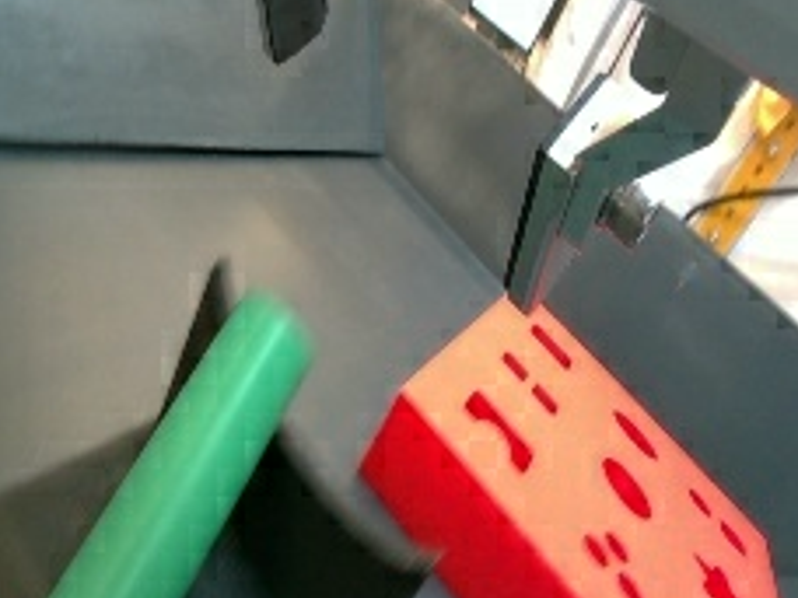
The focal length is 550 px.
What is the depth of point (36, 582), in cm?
17.8
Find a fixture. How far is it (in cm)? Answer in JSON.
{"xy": [330, 596], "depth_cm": 19.9}
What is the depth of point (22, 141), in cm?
31.8
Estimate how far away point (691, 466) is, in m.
0.41
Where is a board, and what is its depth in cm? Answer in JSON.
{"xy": [603, 515], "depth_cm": 30.3}
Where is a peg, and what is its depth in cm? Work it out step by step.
Location: (176, 498)
Endpoints: (126, 476), (220, 530)
Size in pixels = √((220 - 126)² + (530 - 476)²) = 108 px
True size ≈ 3.2 cm
Depth = focal length · true size / size in pixels = 550 · 3.2 / 108 = 16.3 cm
